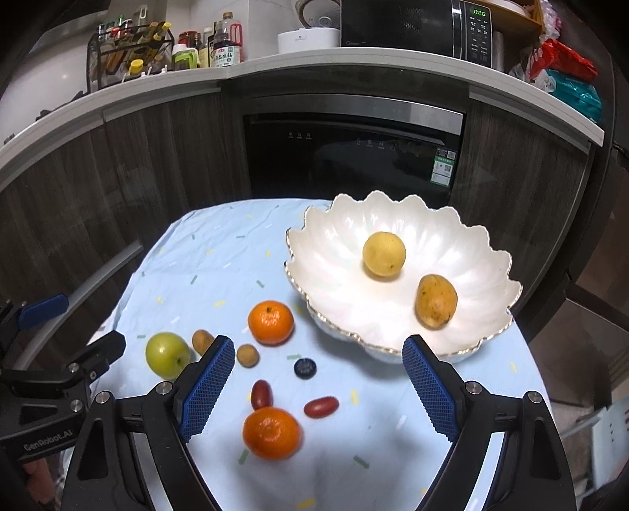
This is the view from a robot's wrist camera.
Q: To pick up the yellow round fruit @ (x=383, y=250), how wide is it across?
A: Somewhere near 2.1 inches.
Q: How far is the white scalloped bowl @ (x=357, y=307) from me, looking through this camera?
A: Somewhere near 10.6 inches.
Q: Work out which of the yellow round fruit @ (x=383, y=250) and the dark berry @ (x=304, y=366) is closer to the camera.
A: It looks like the dark berry is nearer.
